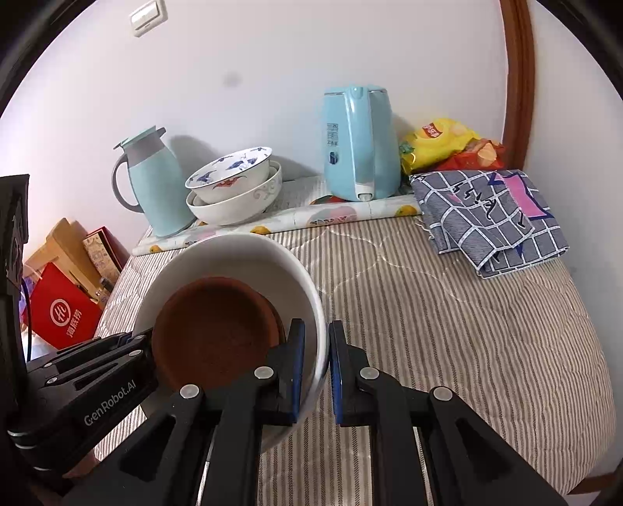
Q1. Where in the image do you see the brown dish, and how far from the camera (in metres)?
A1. (214, 330), 0.13 metres

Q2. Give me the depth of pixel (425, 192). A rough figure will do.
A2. 0.32 metres.

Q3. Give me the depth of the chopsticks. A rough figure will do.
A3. This photo doesn't show any chopsticks.

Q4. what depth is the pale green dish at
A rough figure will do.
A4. I can't see the pale green dish here.

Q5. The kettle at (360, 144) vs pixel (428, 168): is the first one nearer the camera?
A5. Yes.

